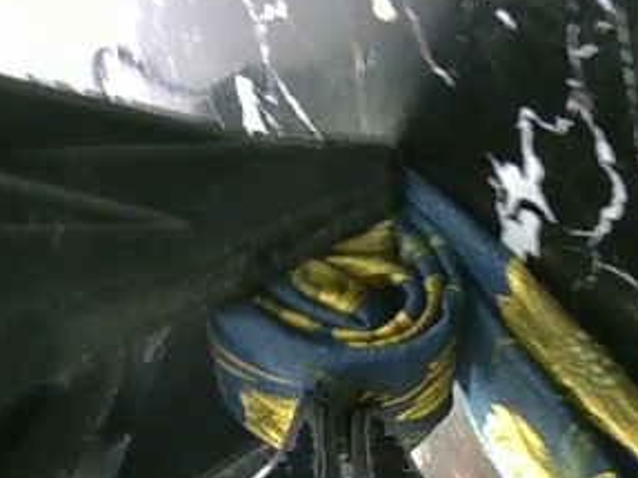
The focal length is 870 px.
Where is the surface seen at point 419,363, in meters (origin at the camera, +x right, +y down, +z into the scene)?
(0.016, 0.020, 0.136)

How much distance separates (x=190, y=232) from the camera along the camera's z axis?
141mm

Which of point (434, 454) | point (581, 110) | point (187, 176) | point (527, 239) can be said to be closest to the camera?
point (581, 110)

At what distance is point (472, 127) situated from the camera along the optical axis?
12.6 centimetres

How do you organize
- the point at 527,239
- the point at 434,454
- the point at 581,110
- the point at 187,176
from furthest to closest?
the point at 434,454, the point at 187,176, the point at 527,239, the point at 581,110

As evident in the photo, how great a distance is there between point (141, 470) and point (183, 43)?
13.2 centimetres

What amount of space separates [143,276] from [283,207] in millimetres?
25

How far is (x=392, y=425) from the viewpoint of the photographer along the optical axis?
14.2 cm

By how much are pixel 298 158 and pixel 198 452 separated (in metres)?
0.06

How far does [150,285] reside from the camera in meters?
0.13

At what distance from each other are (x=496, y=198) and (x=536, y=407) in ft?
0.10

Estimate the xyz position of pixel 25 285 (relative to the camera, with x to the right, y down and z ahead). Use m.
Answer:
(-0.046, 0.007, 0.137)

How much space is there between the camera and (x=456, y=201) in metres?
0.14

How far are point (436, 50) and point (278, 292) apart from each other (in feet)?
0.16

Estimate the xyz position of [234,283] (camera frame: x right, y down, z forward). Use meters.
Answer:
(-0.013, 0.007, 0.138)

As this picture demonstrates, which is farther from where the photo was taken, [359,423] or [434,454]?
[434,454]

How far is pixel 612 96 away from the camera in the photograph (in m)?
0.10

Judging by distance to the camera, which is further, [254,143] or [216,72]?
[216,72]

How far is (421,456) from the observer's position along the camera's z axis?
0.759 ft

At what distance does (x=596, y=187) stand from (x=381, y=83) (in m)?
0.05

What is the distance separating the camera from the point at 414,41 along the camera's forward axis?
13.0cm

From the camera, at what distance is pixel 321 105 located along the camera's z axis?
0.582ft

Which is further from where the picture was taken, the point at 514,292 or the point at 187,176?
the point at 187,176
